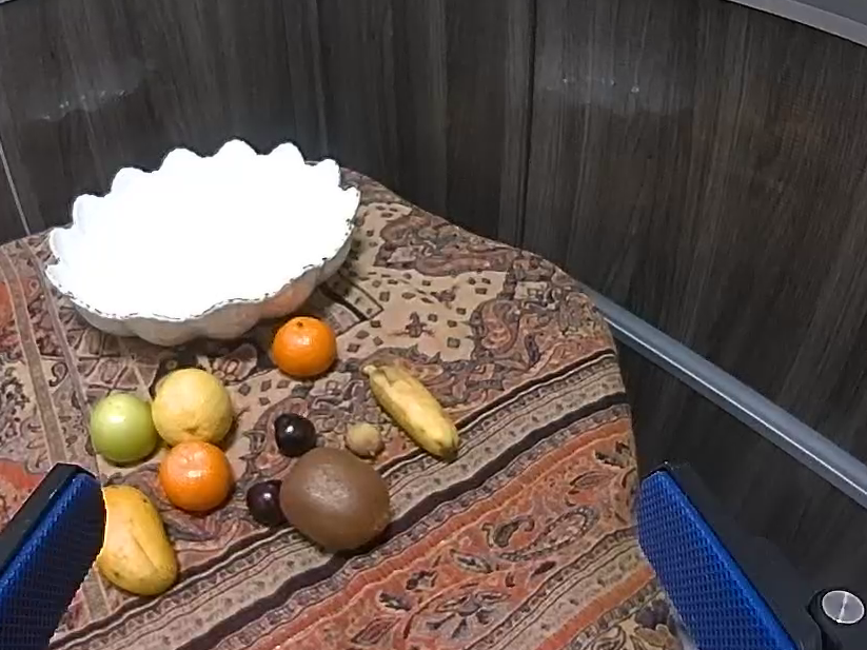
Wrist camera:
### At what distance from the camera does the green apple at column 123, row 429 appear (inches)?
Roughly 16.0 inches.

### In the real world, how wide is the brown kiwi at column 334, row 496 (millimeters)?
Roughly 64 millimeters.

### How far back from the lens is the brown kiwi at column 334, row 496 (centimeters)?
Roughly 34.5 centimeters.

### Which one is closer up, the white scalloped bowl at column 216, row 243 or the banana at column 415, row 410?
The banana.

